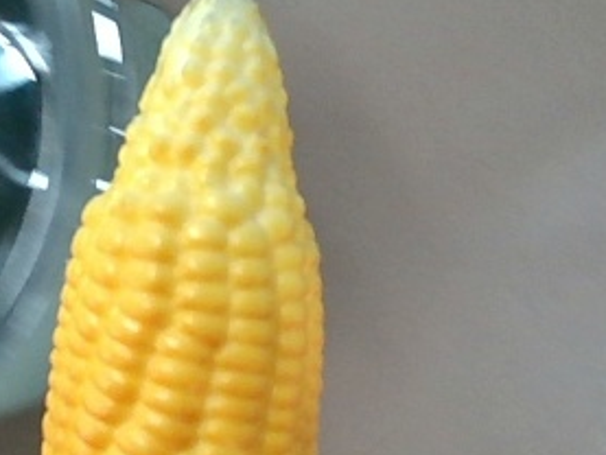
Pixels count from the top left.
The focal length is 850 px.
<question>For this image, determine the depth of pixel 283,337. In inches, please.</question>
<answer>4.7</answer>
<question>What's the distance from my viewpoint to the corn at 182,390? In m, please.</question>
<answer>0.114</answer>
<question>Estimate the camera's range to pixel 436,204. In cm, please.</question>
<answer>36.8</answer>
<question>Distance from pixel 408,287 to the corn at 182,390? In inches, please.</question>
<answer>10.3</answer>
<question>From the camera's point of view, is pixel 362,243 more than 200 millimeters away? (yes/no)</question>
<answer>Yes.</answer>
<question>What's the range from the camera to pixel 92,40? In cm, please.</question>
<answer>26.4</answer>
